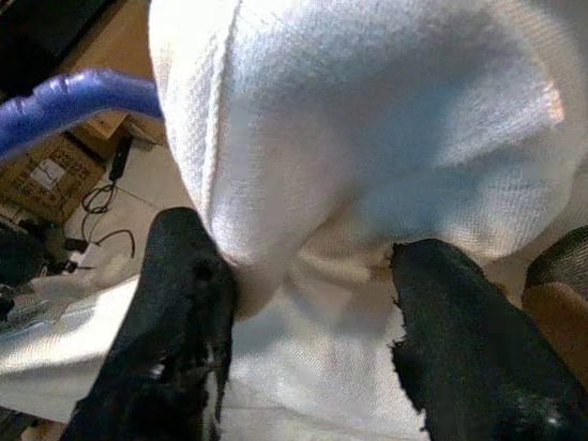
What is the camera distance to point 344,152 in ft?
0.23

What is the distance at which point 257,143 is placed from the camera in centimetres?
6.1

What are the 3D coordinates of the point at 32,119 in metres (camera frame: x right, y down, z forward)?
(-0.046, -0.018, 0.073)

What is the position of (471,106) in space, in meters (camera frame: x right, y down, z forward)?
(0.027, -0.018, 0.066)

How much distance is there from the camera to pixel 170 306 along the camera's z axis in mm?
63

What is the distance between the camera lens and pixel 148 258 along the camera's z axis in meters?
0.07

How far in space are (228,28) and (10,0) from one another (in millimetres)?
1277

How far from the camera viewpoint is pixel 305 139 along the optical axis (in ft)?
0.21

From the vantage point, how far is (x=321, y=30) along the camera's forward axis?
0.185 ft

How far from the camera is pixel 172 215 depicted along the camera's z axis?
0.08 m

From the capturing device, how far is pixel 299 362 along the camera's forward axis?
129 millimetres

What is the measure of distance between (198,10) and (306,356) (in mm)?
101

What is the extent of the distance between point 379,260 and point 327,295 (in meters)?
0.02

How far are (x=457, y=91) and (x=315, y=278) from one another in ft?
0.21

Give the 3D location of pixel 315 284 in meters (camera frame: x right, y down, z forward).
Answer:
(0.006, 0.018, 0.119)

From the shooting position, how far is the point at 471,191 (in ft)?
0.27

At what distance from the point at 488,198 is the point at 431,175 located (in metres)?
0.01
